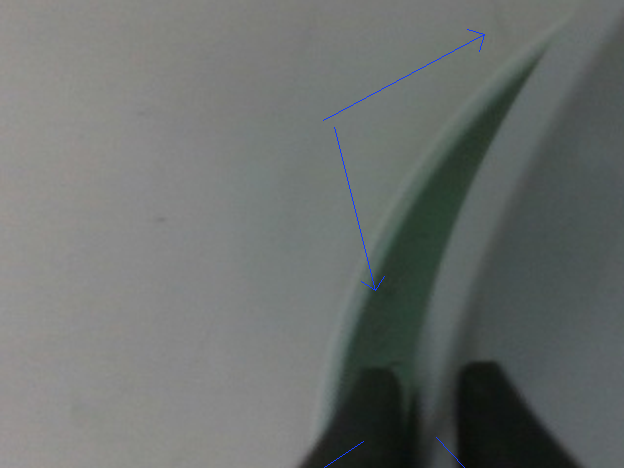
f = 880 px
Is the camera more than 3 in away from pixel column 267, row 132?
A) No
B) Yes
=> B
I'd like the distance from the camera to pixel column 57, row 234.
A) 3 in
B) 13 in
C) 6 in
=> C
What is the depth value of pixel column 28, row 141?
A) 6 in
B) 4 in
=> A
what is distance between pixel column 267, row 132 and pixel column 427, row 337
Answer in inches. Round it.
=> 2 in
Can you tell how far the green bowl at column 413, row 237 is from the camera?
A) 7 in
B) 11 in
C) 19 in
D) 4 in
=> A
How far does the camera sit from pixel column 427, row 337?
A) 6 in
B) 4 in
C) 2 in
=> A
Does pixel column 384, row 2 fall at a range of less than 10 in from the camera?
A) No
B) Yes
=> B
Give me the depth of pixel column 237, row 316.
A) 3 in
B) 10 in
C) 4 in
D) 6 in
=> D
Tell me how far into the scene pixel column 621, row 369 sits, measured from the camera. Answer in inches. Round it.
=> 6 in
